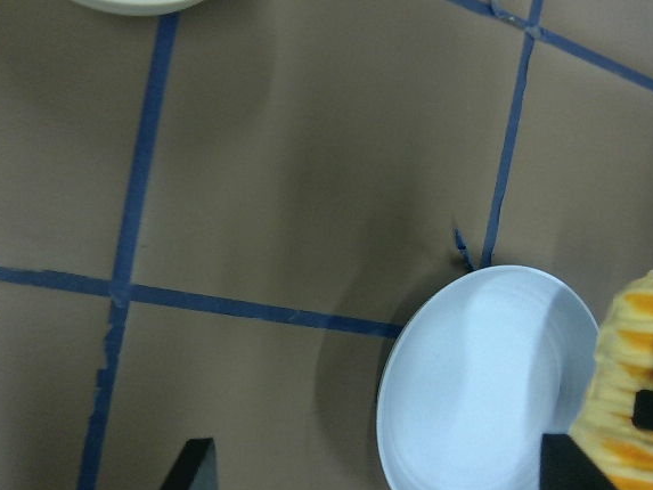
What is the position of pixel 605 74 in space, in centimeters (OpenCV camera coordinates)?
(22.1, -13.5, 41.8)

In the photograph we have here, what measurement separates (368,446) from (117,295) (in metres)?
0.19

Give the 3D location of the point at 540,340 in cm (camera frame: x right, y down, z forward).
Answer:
(16.5, 7.4, 40.5)

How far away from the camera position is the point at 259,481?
33.6cm

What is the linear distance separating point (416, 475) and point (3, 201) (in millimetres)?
310

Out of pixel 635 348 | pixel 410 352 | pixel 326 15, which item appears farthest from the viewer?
pixel 410 352

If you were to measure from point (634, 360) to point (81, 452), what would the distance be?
31.5 cm

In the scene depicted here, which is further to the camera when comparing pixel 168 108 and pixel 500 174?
pixel 500 174

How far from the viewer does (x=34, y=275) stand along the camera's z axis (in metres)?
0.28

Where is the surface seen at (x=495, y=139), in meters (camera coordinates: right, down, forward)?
(0.122, -0.076, 0.384)

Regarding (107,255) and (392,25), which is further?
(392,25)

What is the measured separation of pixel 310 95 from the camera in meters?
0.33

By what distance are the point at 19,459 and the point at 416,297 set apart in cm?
25.7

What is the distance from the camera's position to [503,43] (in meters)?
0.38

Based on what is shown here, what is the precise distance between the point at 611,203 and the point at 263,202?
28.8cm

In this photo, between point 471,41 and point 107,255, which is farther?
point 471,41

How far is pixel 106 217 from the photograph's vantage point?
0.30 m

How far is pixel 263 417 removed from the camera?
13.16 inches

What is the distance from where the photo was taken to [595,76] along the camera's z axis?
0.41 metres

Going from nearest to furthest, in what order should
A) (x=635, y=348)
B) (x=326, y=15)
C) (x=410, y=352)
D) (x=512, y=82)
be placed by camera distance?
1. (x=635, y=348)
2. (x=326, y=15)
3. (x=410, y=352)
4. (x=512, y=82)

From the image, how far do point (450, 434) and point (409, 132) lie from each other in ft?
0.72

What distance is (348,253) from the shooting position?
0.35 metres

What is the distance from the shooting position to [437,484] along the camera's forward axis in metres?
0.38
